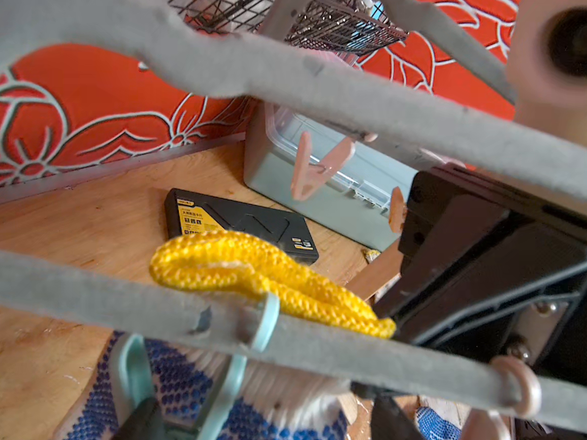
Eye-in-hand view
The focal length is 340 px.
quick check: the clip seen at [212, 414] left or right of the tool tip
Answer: left
